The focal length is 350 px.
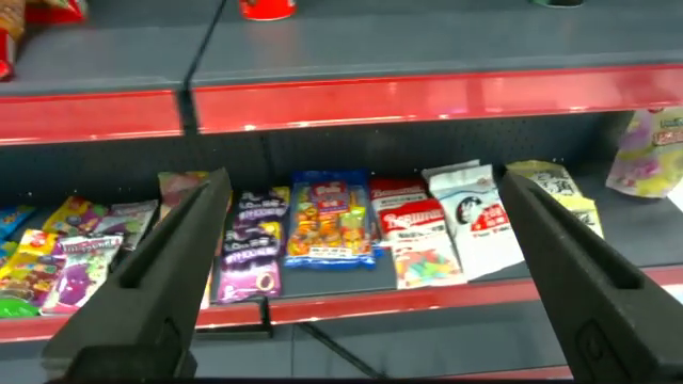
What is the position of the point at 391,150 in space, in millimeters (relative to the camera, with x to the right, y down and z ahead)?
(110, -107, 766)

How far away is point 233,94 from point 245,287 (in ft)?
1.27

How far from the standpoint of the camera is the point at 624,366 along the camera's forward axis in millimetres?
71

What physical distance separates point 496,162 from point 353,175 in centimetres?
34.5

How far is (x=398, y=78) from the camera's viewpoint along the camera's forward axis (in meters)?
0.31

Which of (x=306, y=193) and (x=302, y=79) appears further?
(x=306, y=193)

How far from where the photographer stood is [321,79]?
308 millimetres

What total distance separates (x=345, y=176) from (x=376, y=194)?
0.08 metres

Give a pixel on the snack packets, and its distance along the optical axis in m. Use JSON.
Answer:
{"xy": [331, 219], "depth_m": 0.676}

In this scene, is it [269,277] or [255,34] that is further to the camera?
[269,277]

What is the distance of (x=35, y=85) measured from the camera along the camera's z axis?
0.31 meters

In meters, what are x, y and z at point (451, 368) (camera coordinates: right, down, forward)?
(0.287, 0.435, 0.902)

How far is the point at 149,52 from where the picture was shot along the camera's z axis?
13.78 inches

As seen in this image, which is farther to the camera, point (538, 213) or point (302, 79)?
point (302, 79)

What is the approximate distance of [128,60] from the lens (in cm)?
33.9

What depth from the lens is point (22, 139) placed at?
31.3 cm

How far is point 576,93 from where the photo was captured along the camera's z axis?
324 mm

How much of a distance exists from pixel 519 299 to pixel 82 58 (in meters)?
0.73
